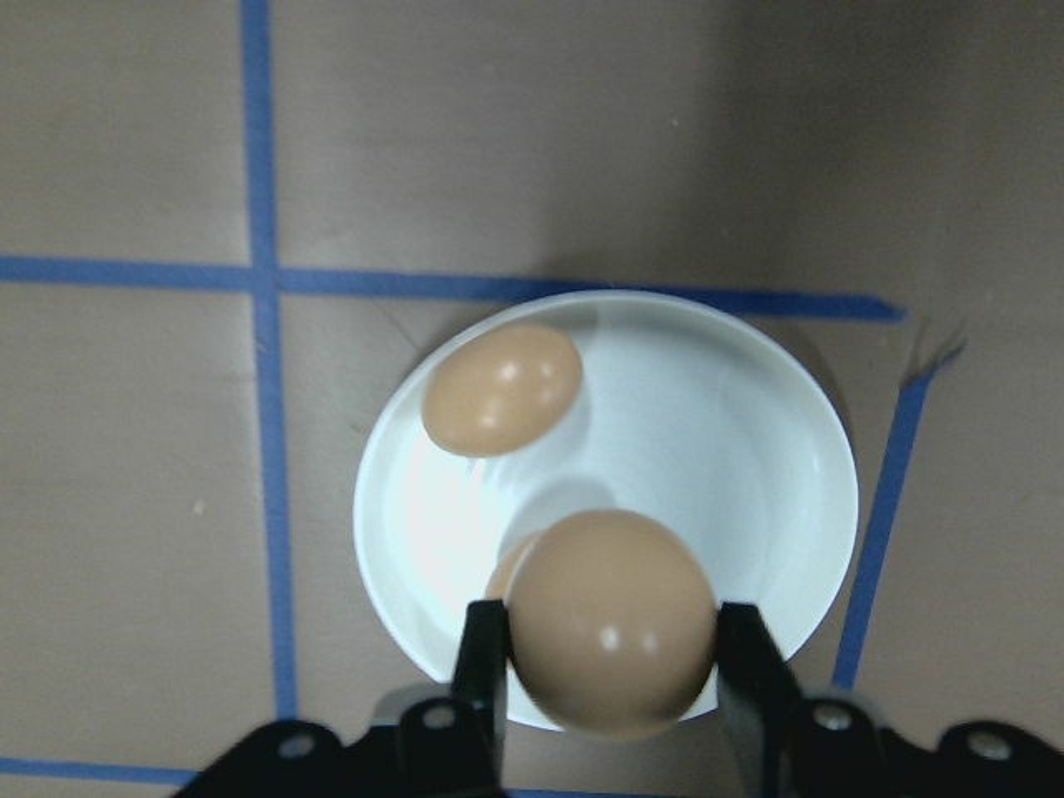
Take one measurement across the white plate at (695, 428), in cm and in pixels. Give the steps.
Real span ≈ 18.4 cm
Edge pixels: (355, 497), (852, 462)
Span in the image = √((852 - 355)² + (497 - 462)²) = 498 px
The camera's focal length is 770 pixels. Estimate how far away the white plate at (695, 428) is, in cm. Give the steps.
Distance from the camera = focal length · real span / span in the image = 770 · 18.4 / 498 = 28.4 cm
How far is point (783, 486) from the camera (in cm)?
29.3
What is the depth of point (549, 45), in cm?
25.1
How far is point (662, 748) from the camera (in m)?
0.345
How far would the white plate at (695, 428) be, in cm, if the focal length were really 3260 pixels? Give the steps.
Distance from the camera = focal length · real span / span in the image = 3260 · 18.4 / 498 = 120.4 cm
